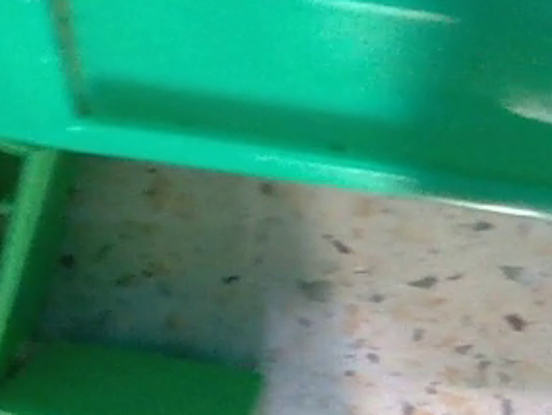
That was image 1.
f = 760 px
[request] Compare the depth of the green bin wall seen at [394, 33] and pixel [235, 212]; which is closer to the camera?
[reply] green bin wall seen at [394, 33]
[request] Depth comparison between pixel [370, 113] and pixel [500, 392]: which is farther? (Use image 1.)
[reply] pixel [500, 392]
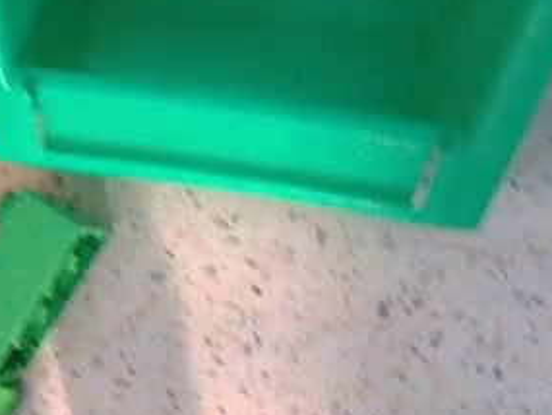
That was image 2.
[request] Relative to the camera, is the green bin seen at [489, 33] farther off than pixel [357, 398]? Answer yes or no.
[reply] No.
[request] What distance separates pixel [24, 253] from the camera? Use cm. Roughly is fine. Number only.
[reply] 18
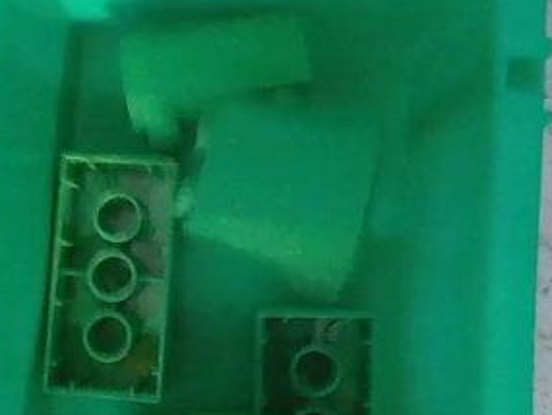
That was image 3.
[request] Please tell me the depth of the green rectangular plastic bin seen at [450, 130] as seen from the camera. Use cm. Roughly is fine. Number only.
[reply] 18
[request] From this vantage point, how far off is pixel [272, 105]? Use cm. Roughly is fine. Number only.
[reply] 20
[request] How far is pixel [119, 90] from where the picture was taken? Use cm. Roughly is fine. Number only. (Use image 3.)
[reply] 22
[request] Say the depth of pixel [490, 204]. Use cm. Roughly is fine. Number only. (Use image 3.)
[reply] 15
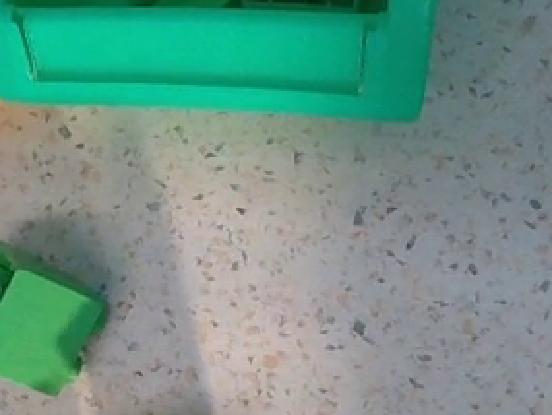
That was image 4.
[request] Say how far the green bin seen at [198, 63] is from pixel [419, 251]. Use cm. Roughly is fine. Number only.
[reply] 8
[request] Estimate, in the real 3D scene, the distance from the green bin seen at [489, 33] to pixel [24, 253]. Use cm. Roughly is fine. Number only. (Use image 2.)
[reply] 12
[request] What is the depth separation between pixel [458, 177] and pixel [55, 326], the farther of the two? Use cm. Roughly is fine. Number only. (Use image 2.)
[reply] 4
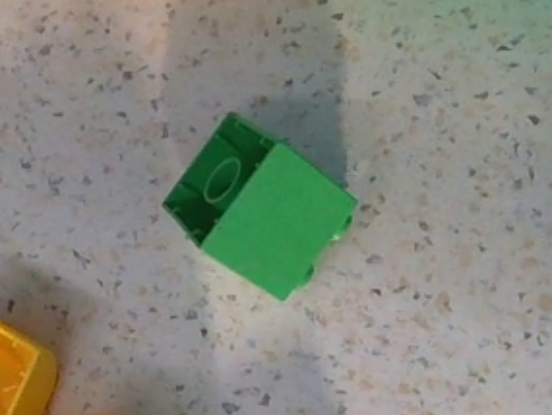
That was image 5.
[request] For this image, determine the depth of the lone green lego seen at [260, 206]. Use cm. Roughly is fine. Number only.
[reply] 18
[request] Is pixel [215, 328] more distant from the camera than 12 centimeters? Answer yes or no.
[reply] Yes.
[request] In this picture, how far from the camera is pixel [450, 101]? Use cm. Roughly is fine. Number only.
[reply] 20
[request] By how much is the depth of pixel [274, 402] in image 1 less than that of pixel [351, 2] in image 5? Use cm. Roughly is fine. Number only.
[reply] 10
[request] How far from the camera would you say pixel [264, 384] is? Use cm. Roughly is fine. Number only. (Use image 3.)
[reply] 20
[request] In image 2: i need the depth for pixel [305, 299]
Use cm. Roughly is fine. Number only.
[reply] 21
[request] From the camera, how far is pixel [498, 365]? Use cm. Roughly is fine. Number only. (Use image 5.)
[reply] 19
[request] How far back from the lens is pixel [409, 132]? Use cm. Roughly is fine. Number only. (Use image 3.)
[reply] 21
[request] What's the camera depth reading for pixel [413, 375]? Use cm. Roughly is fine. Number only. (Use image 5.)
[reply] 19
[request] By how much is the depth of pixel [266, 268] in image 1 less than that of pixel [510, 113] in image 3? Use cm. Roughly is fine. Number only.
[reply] 5
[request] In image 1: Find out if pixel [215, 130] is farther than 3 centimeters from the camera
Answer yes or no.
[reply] Yes.
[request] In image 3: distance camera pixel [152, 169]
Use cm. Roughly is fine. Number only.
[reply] 20
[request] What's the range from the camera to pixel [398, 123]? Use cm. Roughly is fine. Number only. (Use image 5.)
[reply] 20
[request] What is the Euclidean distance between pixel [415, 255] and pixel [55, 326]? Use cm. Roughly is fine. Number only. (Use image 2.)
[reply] 10
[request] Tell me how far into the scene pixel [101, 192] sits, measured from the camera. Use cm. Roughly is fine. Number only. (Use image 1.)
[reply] 10
